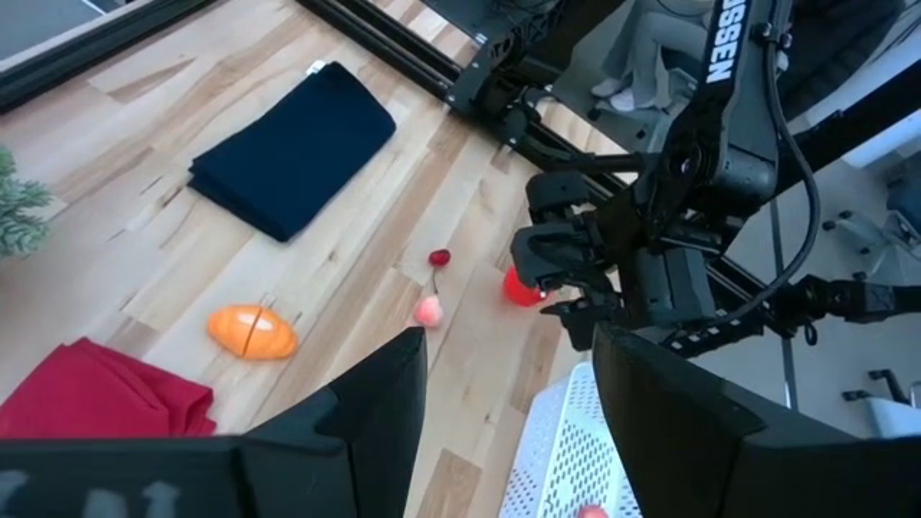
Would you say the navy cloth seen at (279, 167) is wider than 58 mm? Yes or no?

yes

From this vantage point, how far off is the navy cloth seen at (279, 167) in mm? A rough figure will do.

About 498 mm.

